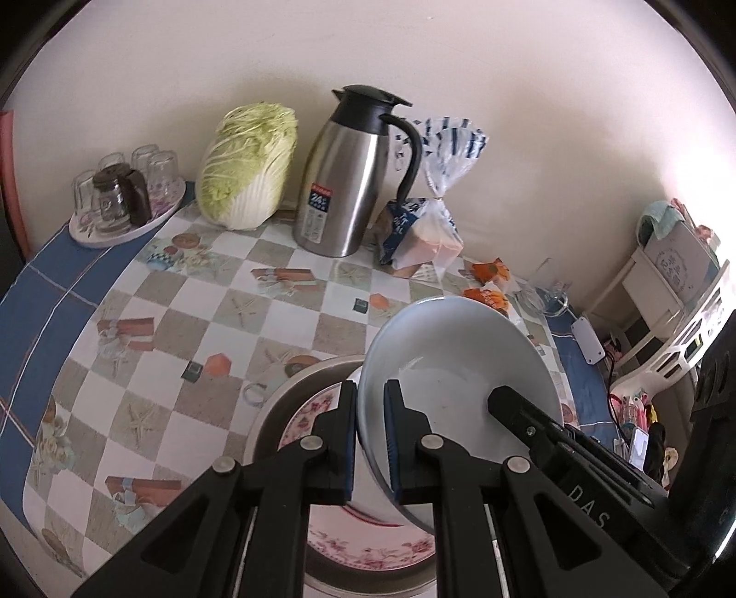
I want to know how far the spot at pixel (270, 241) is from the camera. 44.2 centimetres
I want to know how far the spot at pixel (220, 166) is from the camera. 31.7 centimetres
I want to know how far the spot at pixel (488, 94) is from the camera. 35.2 centimetres
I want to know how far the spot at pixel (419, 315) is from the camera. 13.9 centimetres
